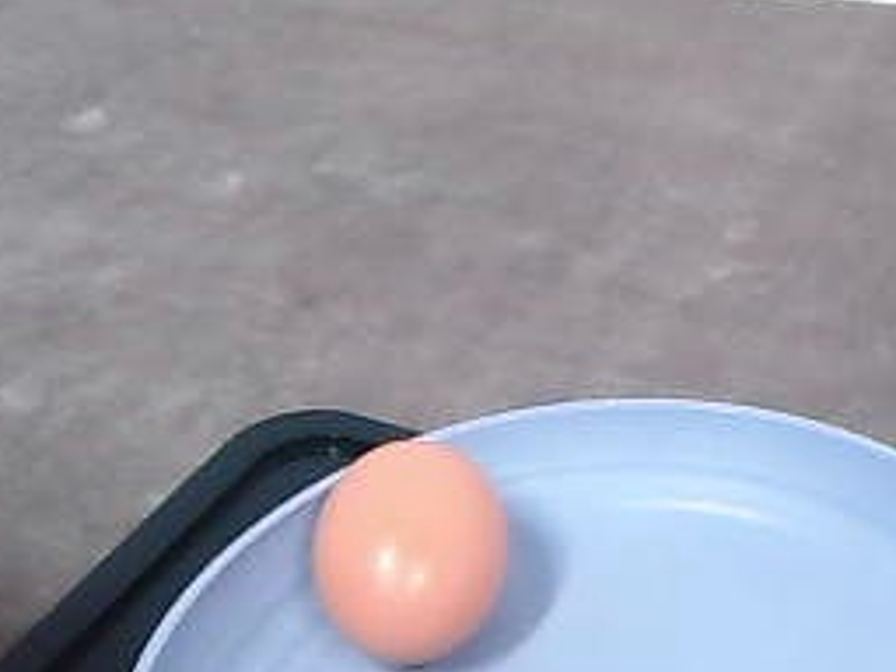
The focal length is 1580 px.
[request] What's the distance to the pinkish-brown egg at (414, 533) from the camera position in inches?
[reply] 13.4
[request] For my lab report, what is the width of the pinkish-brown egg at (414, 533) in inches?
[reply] 1.6
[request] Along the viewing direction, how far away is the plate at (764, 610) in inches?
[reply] 14.4
